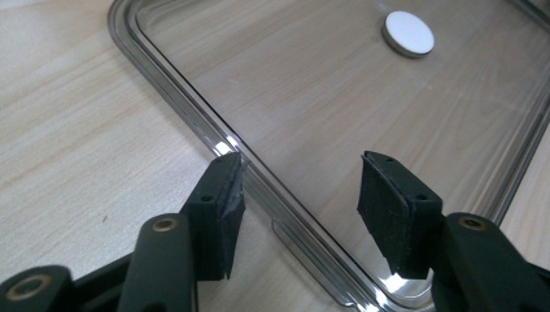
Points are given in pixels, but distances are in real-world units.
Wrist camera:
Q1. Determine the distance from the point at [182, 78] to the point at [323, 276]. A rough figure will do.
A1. 11 cm

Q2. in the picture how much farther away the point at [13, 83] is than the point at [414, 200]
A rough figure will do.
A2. 4 cm

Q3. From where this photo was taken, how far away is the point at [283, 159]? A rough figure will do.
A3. 13 cm

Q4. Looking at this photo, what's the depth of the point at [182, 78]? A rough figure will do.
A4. 13 cm

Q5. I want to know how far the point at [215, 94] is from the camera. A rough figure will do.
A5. 13 cm

